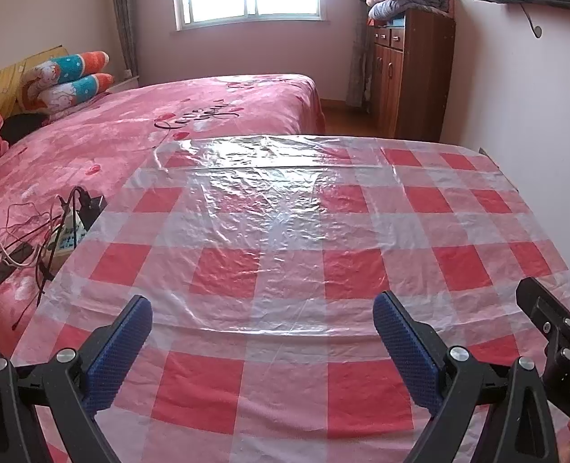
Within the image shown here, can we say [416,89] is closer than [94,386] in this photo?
No

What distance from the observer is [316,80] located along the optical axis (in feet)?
7.479

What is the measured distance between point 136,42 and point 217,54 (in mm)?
952

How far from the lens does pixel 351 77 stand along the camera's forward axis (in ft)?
7.096

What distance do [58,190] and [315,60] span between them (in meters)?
2.334

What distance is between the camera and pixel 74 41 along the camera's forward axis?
5.028 feet

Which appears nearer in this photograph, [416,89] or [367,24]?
[416,89]

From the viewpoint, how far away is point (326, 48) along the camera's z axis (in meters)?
2.072

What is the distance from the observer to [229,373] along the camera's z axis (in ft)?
0.554

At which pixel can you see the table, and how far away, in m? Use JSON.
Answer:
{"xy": [266, 266], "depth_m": 0.243}

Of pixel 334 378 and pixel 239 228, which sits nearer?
pixel 334 378

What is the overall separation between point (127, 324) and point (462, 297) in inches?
9.79

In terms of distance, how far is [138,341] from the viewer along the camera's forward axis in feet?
0.304

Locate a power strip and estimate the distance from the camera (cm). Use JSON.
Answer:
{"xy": [68, 238], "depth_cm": 37.4}

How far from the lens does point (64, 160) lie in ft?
2.351

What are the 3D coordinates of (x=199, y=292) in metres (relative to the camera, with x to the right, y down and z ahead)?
(-0.071, 0.052, 0.221)

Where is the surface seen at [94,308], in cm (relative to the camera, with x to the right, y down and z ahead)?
(-17.0, 7.2, 20.0)

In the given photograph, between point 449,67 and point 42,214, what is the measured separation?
6.181ft

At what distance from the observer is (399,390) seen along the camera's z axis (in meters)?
0.154
